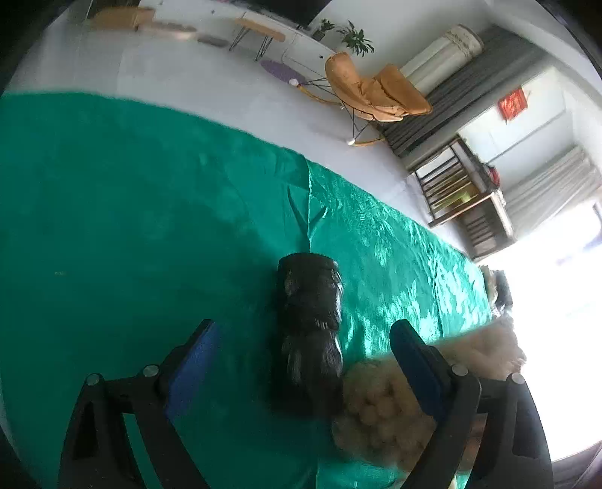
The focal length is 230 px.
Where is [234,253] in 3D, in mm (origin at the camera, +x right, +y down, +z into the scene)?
(-50, -3, 160)

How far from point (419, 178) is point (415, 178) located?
0.062 metres

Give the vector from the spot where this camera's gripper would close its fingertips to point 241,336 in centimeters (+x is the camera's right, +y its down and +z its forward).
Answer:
(-4.0, 1.5, 0.9)

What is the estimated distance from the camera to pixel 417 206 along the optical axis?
1891mm

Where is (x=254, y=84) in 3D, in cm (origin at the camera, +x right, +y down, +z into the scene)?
(-35.9, -123.5, 127.6)

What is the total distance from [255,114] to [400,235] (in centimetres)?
121.2

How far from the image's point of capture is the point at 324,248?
214 millimetres

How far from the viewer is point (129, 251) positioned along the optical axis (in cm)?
11.5

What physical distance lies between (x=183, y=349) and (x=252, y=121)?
1.301 meters

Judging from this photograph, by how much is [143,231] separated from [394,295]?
0.823 ft

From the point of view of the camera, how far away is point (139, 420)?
0.041m

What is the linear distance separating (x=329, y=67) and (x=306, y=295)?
5.488ft

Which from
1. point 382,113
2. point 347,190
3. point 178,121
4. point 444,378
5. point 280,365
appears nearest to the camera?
point 444,378

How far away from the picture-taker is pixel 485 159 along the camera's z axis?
188.5cm

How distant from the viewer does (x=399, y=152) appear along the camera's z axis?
2156 mm

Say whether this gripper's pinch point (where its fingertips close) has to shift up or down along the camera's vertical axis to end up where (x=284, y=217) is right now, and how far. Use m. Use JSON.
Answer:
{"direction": "up", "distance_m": 0.070}

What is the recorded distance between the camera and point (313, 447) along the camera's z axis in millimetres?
130

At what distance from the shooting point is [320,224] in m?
0.223

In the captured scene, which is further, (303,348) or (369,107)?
(369,107)

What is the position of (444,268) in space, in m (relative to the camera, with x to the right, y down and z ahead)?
(0.267, 0.018, 0.386)

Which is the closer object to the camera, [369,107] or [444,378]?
[444,378]

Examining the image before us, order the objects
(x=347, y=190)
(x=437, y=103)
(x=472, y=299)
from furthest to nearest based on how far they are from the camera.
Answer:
(x=437, y=103)
(x=472, y=299)
(x=347, y=190)

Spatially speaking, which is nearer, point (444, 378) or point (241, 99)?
point (444, 378)

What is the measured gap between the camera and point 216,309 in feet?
0.450

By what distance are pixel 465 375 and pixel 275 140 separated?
50.56 inches

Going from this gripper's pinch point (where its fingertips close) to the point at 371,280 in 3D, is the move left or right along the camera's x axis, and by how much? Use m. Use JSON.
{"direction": "right", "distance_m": 0.071}

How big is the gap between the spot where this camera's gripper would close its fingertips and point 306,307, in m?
0.010
